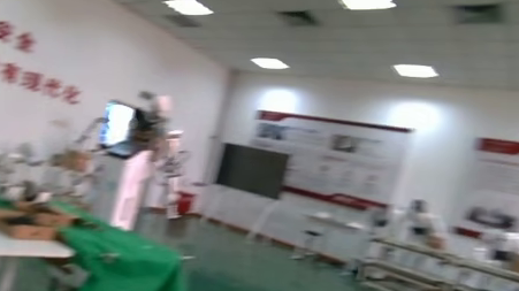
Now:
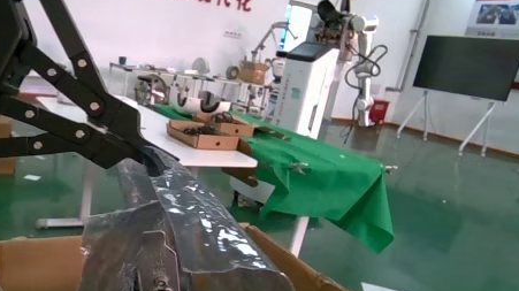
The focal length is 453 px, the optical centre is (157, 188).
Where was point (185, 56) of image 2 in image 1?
[11, 139]
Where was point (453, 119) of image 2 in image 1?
[243, 212]
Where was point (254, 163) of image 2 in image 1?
[67, 254]
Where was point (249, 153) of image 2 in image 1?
[64, 242]
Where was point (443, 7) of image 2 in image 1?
[234, 121]
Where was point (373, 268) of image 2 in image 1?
out of view
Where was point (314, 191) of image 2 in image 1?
[122, 279]
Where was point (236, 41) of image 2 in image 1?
[61, 130]
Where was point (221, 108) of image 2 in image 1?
[40, 198]
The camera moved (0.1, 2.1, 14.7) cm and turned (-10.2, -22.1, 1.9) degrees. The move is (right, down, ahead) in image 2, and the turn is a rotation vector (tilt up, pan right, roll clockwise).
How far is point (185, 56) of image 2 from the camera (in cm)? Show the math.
Same point in image 1: (11, 139)
Lens distortion: small
Corrected for the turn = (11, 139) rotated by (10.2, 22.1, -1.9) degrees = (186, 60)
Disparity in y = 60 - 56 = 4 px, too small to triangulate
Depth: about 619.5 cm
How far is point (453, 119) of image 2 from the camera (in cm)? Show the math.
Same point in image 1: (243, 212)
Lens distortion: small
Corrected for the turn = (243, 212) rotated by (10.2, 22.1, -1.9) degrees = (451, 120)
Disparity in x = 451 - 453 = -2 px, too small to triangulate
Depth: about 616.1 cm
